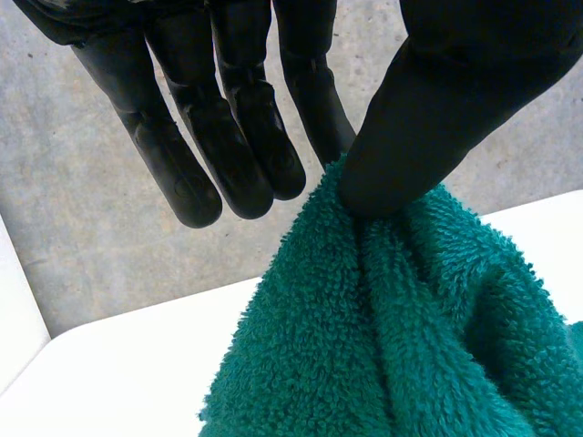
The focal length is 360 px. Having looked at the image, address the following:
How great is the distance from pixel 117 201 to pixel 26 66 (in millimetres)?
253

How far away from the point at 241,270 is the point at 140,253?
7.62 inches

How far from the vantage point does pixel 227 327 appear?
0.550 metres

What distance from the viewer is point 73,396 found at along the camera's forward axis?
45.2 centimetres

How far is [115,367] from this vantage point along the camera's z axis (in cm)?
50.1

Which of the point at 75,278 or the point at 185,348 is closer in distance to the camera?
the point at 185,348

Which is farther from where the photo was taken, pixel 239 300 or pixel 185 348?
pixel 239 300

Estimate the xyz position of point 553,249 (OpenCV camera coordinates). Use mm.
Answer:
(418, 46, 568)

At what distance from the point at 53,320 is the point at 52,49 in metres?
0.474

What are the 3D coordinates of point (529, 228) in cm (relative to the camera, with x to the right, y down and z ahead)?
(45.4, 1.2, 67.9)

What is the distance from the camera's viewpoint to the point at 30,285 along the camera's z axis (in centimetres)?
63.6

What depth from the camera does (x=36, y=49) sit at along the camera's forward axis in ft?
1.886

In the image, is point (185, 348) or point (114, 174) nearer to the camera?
point (185, 348)

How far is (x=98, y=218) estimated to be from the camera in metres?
0.642

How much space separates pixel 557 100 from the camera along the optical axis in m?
0.800

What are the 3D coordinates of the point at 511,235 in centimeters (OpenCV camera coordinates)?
(41.1, 2.6, 66.6)

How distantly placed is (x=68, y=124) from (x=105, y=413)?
465 millimetres

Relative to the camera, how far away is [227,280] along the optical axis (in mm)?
714

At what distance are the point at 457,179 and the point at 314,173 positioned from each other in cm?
32.8

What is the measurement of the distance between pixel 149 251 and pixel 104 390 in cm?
27.3

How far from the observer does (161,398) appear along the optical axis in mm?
412
